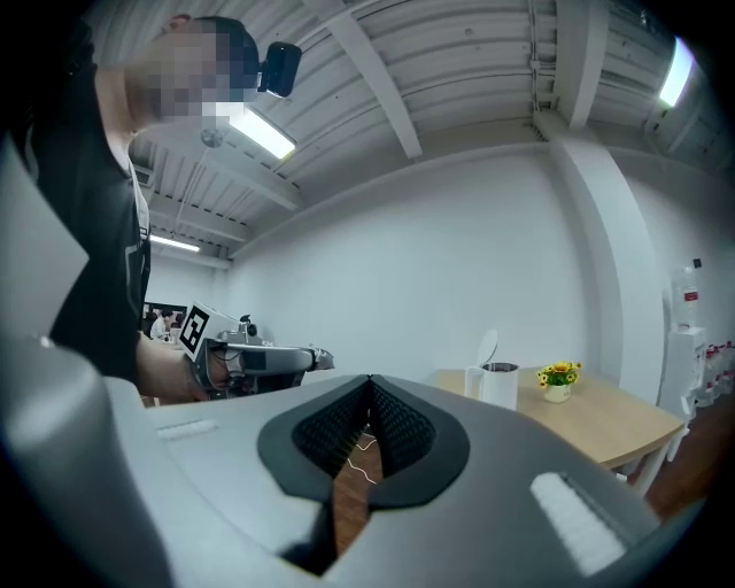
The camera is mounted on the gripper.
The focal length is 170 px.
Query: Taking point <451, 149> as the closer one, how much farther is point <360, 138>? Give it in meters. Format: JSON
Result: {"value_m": 0.24}
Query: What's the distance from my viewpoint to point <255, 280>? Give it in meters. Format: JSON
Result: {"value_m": 2.73}
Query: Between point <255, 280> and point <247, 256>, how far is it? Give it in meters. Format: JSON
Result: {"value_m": 0.76}
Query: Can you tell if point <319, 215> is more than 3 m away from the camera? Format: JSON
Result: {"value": false}
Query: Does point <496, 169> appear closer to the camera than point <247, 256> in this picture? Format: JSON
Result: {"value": true}
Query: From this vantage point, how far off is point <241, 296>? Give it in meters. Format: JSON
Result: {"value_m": 3.01}
